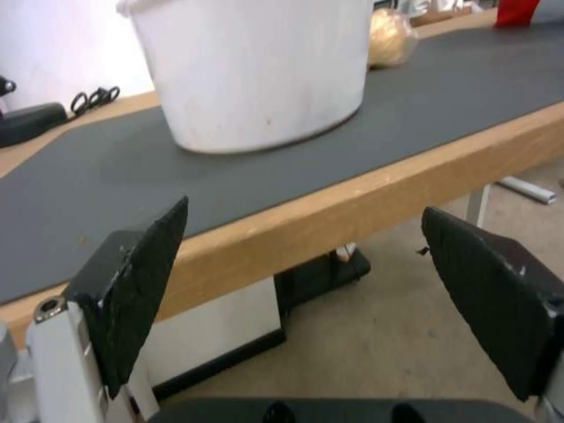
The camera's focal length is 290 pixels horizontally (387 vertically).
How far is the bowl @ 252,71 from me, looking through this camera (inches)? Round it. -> 7 inches
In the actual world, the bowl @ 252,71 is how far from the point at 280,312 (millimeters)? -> 1010 millimeters
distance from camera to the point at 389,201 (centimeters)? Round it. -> 17 centimeters
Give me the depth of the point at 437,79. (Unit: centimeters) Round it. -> 31 centimeters
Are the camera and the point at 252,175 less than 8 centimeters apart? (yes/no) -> no
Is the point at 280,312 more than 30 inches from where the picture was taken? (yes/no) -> yes
